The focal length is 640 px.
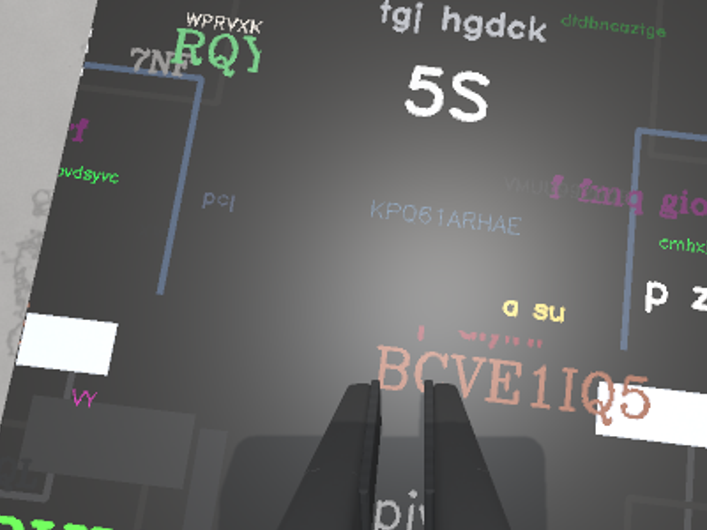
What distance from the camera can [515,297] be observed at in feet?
0.468

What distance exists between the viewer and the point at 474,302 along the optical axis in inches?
5.65

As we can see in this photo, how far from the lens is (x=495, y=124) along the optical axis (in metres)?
0.149

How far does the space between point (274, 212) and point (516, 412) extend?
0.235ft

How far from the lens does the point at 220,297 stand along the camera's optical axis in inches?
5.92

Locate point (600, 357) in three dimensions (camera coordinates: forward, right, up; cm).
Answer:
(13.8, 5.6, -2.1)

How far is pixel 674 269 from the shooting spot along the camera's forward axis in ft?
0.457

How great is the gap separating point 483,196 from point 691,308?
54 mm

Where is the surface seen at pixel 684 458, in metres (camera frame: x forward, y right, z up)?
(0.133, 0.073, -0.043)

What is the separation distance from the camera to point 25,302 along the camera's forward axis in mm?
186

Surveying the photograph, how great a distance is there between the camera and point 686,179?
14.2 cm

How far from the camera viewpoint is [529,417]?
13.8cm
